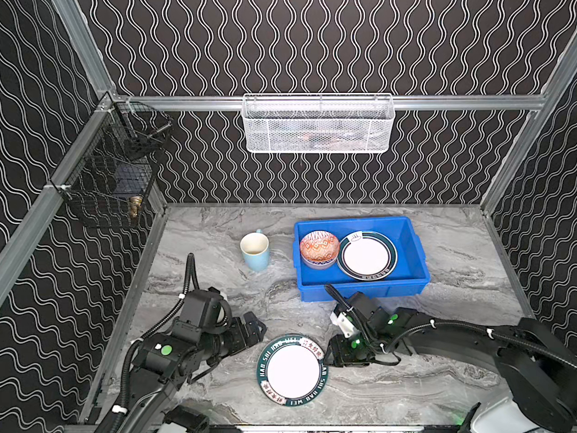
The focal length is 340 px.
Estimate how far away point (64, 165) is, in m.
0.755
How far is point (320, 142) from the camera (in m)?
0.911
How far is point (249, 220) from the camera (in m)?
1.186
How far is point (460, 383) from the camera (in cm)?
85.3
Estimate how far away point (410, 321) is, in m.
0.628
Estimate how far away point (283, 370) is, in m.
0.858
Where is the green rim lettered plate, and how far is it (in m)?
(293, 370), 0.858 m
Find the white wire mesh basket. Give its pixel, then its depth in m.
(345, 130), 0.972 m
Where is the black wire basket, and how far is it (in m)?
(108, 181), 0.954 m
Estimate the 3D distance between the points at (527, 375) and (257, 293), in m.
0.710
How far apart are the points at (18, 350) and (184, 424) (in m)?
0.343
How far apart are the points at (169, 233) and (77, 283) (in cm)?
36.4
